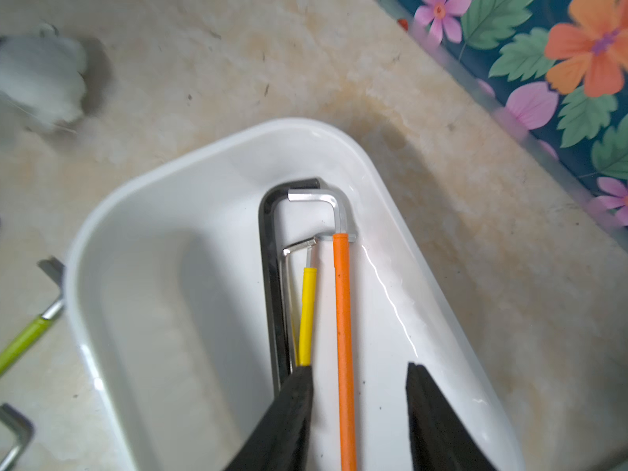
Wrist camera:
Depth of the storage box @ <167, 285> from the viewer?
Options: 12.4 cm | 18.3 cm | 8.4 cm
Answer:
18.3 cm
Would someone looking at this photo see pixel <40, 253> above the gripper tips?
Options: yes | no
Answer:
yes
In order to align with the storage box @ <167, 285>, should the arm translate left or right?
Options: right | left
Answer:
left
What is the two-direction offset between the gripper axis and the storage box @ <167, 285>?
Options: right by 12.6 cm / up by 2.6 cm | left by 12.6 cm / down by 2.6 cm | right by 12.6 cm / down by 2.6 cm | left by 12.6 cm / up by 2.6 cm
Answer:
left by 12.6 cm / down by 2.6 cm
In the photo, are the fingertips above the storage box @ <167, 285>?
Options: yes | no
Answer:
no
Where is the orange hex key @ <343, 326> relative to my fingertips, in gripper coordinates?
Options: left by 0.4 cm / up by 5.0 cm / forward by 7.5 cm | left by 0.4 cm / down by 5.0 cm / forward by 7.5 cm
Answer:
left by 0.4 cm / down by 5.0 cm / forward by 7.5 cm
